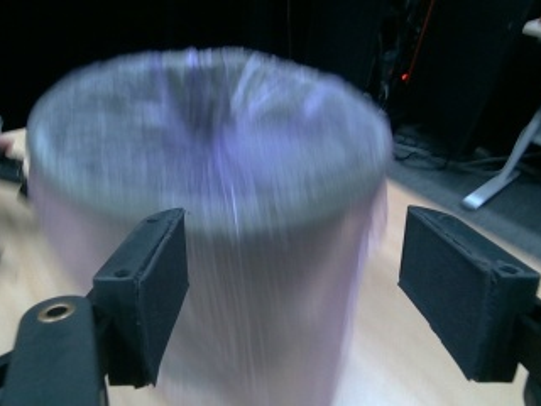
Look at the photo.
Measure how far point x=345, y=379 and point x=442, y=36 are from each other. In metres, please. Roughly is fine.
1.8
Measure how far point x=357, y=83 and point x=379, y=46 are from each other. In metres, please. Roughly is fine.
0.4
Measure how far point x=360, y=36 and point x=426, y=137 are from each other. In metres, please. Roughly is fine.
0.9
